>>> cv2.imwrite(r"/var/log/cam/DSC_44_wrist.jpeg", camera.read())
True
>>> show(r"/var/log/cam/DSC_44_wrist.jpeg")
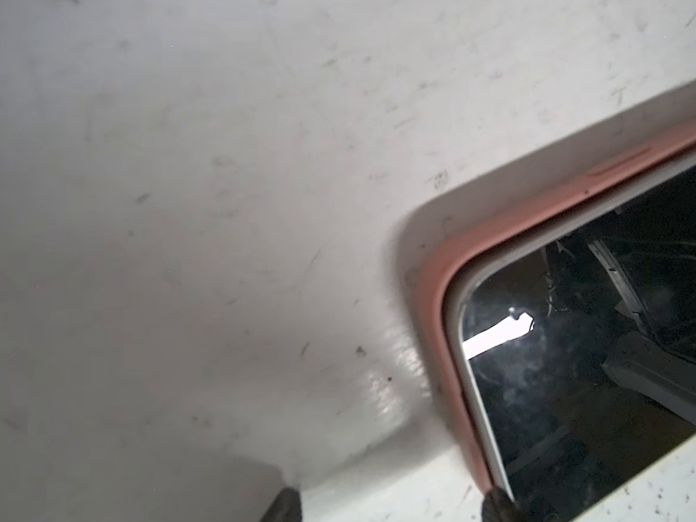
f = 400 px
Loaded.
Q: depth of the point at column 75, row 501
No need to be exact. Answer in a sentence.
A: The depth of the point at column 75, row 501 is 3 in.
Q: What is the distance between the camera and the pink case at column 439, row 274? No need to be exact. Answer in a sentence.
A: In this image, the depth of the pink case at column 439, row 274 is roughly 3 in.
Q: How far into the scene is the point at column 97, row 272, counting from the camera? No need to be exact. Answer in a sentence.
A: In camera coordinates, the point at column 97, row 272 has a depth of 3 in.
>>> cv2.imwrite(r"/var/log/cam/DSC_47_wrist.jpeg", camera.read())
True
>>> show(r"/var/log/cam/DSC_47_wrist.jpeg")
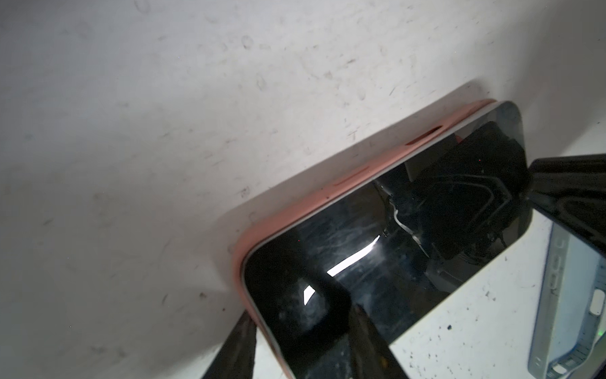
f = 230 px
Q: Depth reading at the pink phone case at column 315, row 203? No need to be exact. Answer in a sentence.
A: In this image, the depth of the pink phone case at column 315, row 203 is roughly 3 in.
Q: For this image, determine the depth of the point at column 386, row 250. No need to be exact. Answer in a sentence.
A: The picture puts the point at column 386, row 250 at a depth of 4 in.
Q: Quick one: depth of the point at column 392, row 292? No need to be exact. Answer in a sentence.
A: The distance from the camera to the point at column 392, row 292 is 4 in.
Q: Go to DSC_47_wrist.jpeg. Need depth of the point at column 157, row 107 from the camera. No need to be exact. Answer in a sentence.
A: The point at column 157, row 107 has a depth from the camera of 3 in.
